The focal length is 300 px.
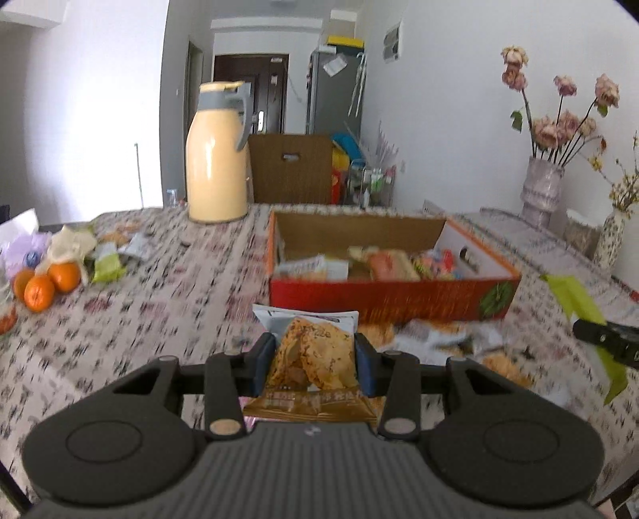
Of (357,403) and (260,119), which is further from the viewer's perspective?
(260,119)

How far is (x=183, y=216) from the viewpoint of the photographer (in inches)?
25.68

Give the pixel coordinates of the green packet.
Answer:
[579,304]

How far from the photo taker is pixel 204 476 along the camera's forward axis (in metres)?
0.041

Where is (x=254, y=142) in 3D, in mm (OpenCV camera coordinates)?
(-251, -527, 1167)

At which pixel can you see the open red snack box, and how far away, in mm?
(383, 298), 309 mm

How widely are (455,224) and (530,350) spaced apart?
27.0 centimetres

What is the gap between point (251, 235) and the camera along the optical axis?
57.3 centimetres

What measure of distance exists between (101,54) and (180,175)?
174.6cm

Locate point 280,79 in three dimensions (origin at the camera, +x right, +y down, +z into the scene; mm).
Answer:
(-548, -3026, 4116)

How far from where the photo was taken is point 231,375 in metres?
0.084

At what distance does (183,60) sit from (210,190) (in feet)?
10.387

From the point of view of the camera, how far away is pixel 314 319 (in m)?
0.143

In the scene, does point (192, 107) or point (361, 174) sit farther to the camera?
point (192, 107)

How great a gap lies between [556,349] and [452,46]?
5.367 feet

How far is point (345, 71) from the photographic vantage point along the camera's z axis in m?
2.644

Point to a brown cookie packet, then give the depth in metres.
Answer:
[312, 359], 0.126 metres

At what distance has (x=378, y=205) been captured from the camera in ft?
7.511

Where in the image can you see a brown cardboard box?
(292,168)

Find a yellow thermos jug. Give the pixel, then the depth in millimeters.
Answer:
[218,168], 583 millimeters

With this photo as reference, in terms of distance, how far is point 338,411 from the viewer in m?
0.111

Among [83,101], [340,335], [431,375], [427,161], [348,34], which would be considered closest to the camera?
[431,375]
